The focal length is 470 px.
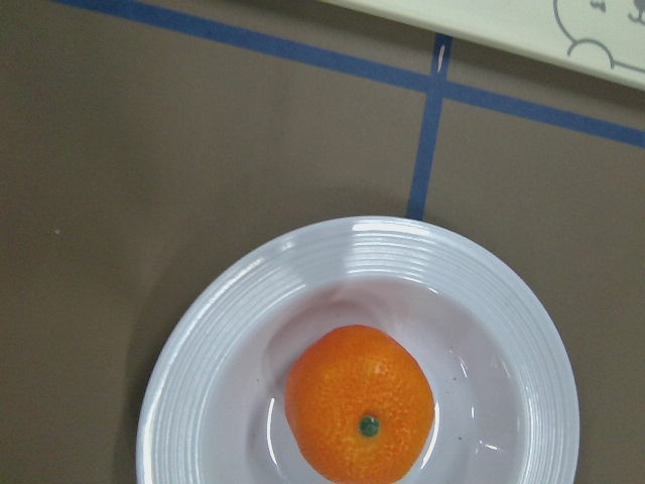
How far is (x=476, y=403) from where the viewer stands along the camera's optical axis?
10.25 inches

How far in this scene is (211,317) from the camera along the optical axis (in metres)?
0.21

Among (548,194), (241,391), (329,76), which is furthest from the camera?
(548,194)

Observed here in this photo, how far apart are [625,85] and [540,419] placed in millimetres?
206

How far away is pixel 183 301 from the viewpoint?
24.4cm

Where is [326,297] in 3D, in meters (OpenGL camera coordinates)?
(0.002, -0.027, -0.234)

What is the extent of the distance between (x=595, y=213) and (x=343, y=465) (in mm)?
210

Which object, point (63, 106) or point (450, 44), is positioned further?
point (450, 44)

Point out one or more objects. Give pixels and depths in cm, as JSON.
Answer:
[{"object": "plate", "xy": [197, 348], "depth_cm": 21.4}, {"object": "orange", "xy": [360, 404], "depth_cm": 20.0}]

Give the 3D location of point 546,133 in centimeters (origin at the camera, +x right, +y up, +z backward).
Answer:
(13.2, 6.6, -27.7)

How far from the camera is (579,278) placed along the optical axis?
0.28 m

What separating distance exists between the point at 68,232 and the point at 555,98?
28.0 cm

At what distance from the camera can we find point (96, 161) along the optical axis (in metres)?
0.24

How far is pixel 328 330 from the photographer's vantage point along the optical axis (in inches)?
9.63

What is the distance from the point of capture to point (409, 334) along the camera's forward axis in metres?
0.26

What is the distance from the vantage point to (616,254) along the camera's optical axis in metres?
0.29

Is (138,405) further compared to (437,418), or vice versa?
(437,418)

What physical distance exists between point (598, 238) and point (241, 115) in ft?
0.73
